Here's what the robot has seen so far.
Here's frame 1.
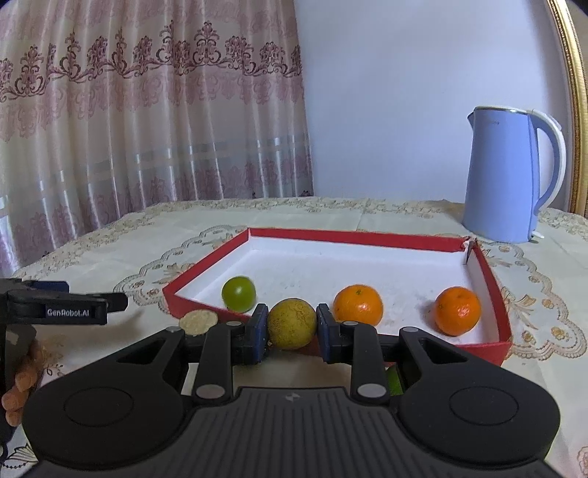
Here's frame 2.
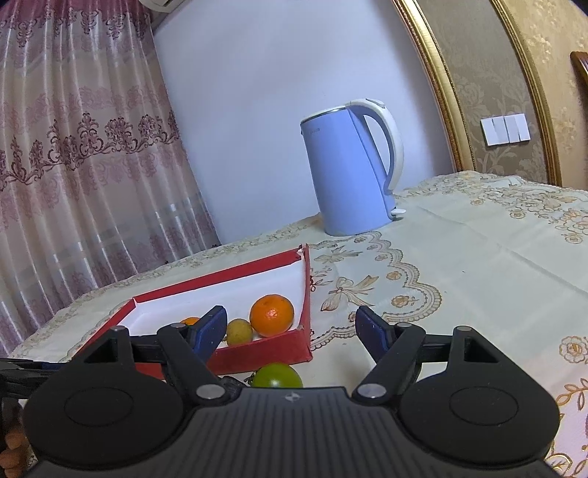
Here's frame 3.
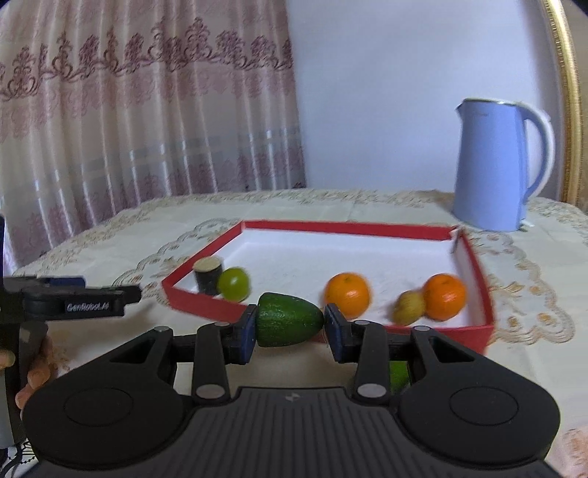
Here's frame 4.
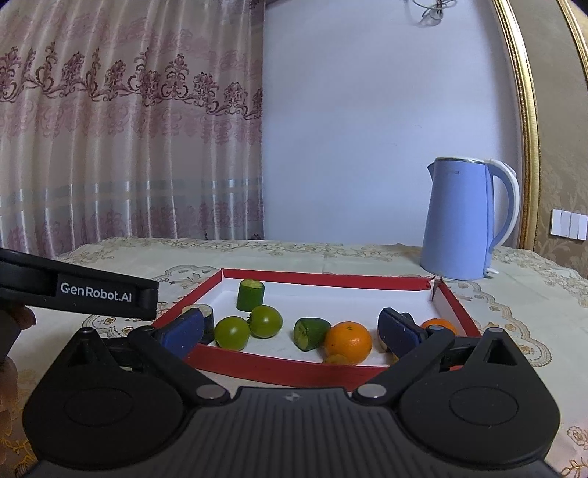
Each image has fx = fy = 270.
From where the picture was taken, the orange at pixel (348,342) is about 0.223 m away.
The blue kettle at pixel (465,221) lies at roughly 0.428 m from the camera.
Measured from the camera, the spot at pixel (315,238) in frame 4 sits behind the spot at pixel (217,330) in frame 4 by 1.062 m.
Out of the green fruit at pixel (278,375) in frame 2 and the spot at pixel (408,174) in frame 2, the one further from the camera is the spot at pixel (408,174) in frame 2.
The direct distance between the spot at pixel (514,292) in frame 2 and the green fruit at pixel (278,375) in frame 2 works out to 0.209 m.
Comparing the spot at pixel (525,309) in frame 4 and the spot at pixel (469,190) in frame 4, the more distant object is the spot at pixel (469,190) in frame 4.
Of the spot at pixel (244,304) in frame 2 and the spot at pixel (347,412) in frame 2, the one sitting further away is the spot at pixel (244,304) in frame 2.
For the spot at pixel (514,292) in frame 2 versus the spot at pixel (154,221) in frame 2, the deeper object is the spot at pixel (154,221) in frame 2.
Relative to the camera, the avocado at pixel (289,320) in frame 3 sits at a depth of 0.125 m.
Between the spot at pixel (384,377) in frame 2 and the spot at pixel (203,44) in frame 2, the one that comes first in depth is the spot at pixel (384,377) in frame 2.
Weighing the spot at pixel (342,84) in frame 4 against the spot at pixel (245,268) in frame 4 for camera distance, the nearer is the spot at pixel (245,268) in frame 4.
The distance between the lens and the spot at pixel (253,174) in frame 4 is 1.407 m.
